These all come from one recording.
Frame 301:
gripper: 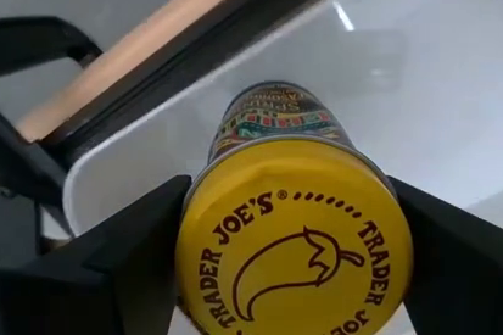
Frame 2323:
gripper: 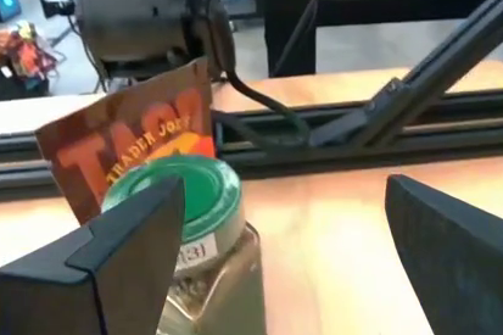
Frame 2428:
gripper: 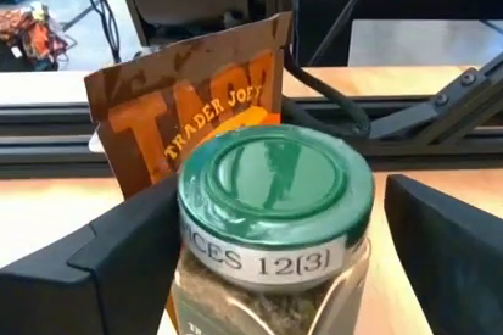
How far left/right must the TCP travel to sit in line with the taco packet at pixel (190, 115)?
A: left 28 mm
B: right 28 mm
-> A
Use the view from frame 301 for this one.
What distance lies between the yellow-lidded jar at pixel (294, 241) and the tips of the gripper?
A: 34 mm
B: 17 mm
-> A
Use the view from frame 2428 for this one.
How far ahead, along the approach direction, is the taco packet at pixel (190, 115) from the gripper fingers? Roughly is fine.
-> 23 mm
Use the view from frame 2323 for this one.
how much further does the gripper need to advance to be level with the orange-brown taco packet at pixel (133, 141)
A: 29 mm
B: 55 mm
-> B
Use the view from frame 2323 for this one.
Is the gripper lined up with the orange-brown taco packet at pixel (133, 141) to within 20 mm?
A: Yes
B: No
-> B
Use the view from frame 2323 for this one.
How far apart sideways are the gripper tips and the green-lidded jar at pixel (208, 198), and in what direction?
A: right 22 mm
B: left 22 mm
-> B
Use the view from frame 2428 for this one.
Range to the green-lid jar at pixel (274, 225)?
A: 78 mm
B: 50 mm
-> A
